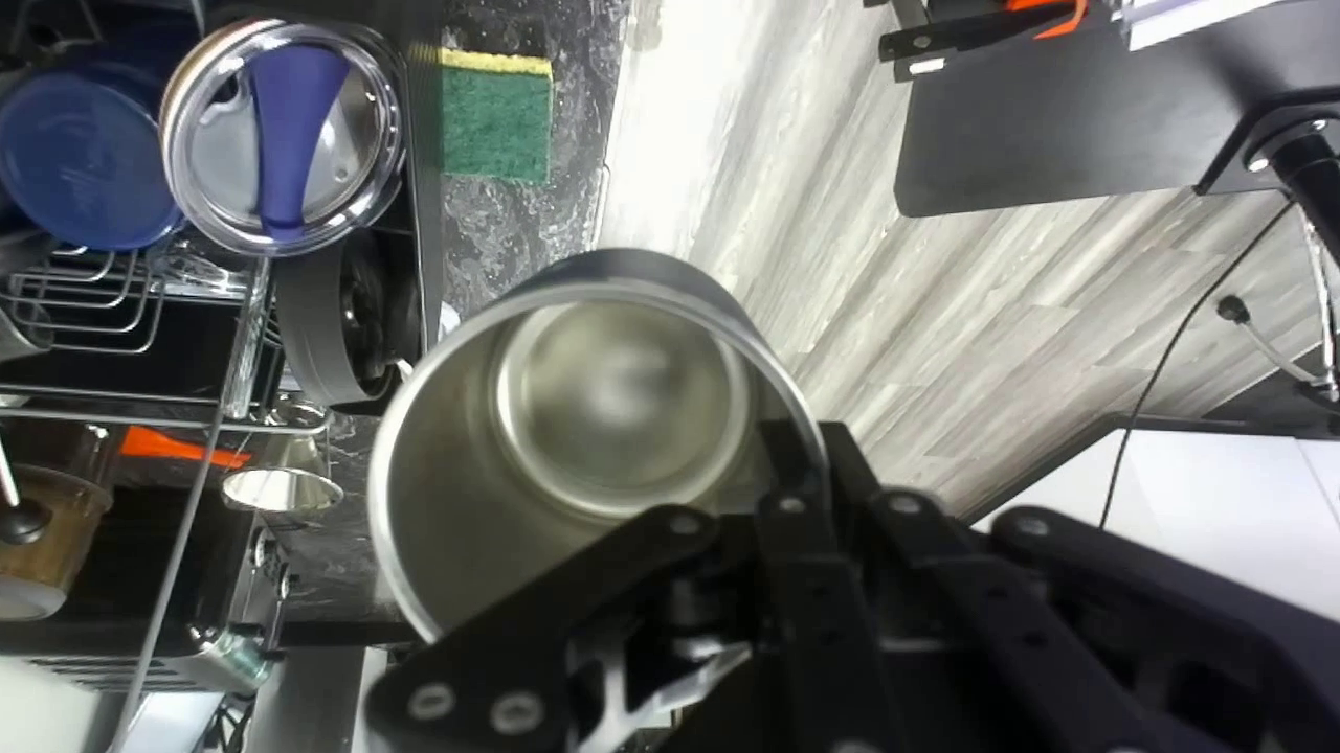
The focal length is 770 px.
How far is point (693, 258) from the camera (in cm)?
189.3
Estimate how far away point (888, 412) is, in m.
2.599
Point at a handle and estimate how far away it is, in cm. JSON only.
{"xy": [299, 74], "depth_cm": 25.2}
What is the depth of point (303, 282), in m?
0.292
